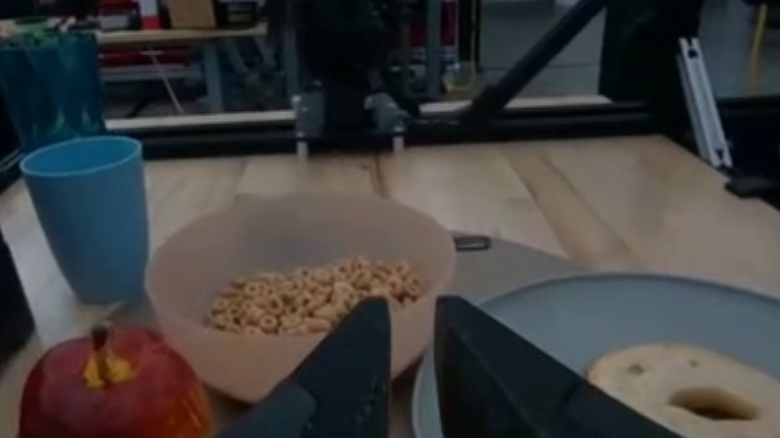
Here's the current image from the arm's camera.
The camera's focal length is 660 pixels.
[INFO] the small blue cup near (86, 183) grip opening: 6.6 cm.
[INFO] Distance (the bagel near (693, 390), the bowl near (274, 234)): 26.3 cm.
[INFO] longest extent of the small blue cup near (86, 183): 12.1 cm.
